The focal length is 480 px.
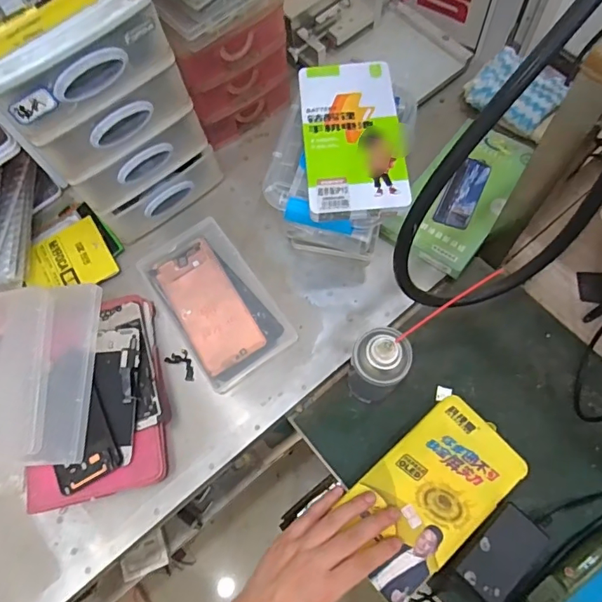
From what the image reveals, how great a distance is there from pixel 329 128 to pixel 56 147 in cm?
25.6

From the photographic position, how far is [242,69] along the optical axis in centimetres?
55.3

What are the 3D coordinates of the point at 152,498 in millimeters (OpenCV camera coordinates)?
(-151, 201, 490)

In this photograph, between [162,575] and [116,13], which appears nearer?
[116,13]

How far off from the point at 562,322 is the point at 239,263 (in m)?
0.379

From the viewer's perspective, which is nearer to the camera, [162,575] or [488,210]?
[488,210]

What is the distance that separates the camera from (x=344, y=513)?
462 millimetres

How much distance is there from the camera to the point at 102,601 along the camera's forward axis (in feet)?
2.267

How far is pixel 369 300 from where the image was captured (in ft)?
1.803

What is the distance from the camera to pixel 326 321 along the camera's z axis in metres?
0.542

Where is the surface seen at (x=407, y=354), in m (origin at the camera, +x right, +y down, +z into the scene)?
(0.093, 0.047, 0.421)

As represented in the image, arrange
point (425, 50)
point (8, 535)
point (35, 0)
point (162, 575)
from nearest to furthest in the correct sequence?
point (35, 0), point (8, 535), point (425, 50), point (162, 575)

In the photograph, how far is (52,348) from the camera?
506mm

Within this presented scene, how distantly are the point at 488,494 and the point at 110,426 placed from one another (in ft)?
1.257

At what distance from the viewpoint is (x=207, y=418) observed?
51.5cm

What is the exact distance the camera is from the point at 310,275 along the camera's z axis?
563mm

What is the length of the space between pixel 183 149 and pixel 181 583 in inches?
41.07

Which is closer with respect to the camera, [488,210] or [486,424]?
[486,424]

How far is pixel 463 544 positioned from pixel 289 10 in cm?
65.9

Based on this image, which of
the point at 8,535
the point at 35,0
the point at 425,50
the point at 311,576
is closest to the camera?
the point at 35,0

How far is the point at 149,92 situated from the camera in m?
0.457

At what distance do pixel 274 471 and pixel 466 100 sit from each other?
94.7 cm

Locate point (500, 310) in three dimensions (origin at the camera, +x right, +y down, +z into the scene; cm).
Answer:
(23.8, 1.1, 57.2)
